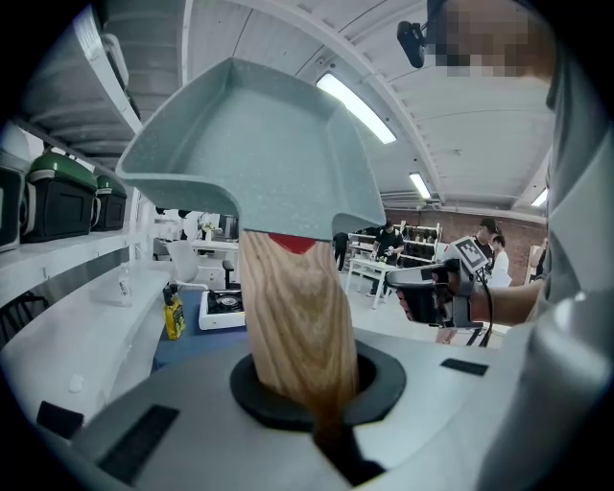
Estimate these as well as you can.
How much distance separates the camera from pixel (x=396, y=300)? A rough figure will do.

Approx. 279 centimeters

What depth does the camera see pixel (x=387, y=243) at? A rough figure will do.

Approx. 253 centimeters

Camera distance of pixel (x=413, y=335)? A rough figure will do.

Approx. 160 centimeters

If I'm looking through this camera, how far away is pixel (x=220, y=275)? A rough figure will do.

Approx. 229 centimeters

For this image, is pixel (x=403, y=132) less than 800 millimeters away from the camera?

No

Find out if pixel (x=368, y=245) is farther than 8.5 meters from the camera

No

